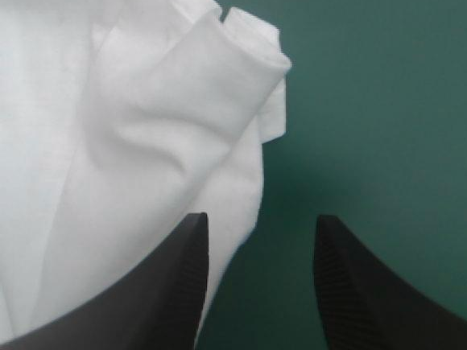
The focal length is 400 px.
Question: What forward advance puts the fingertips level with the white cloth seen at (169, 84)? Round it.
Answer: 6 cm

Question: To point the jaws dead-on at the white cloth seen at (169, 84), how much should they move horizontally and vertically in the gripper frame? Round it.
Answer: left by 4 cm, up by 4 cm

